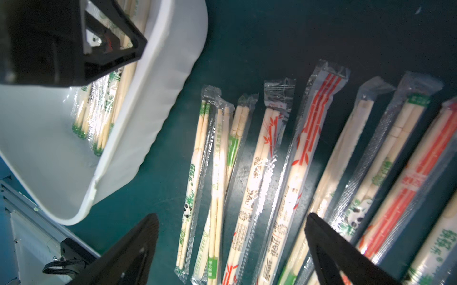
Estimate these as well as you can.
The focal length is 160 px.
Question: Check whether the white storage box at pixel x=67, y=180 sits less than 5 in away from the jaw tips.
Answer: nope

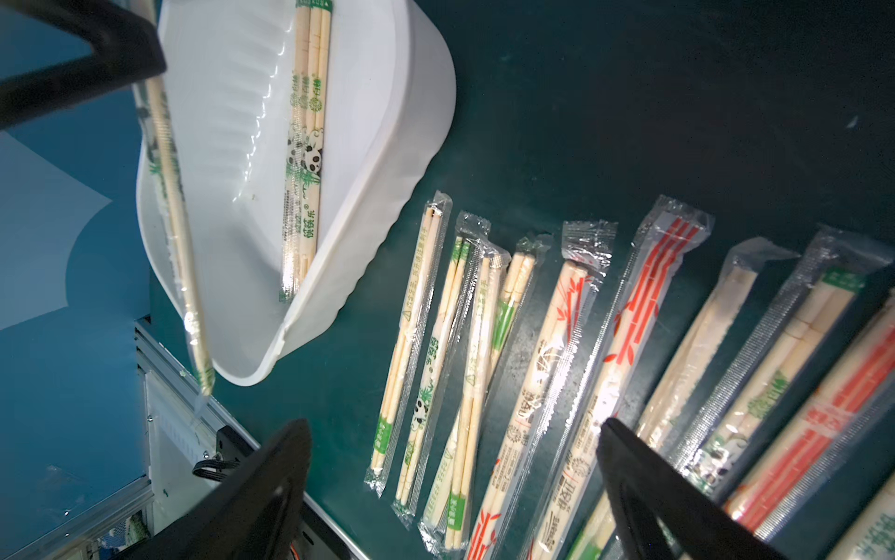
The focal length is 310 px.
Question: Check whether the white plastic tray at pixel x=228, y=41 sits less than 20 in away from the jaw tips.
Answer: yep

